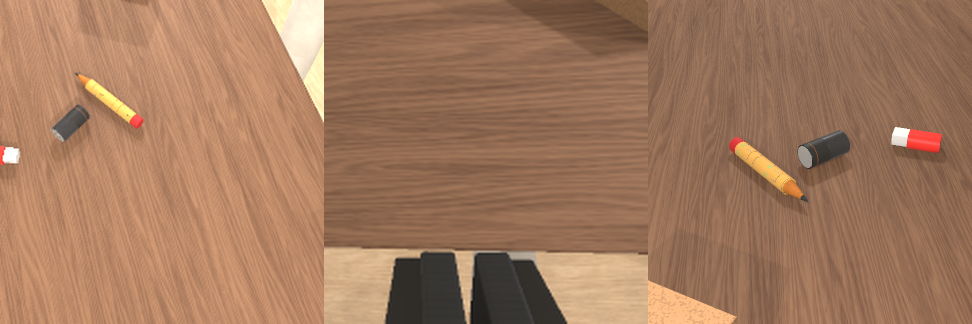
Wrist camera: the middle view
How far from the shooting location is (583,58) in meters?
0.33

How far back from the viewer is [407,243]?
368mm

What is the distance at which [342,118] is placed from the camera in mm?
341

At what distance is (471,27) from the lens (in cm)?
32.6

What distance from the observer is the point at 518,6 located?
0.32m

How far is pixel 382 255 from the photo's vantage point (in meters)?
1.10

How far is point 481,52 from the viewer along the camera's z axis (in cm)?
33.0
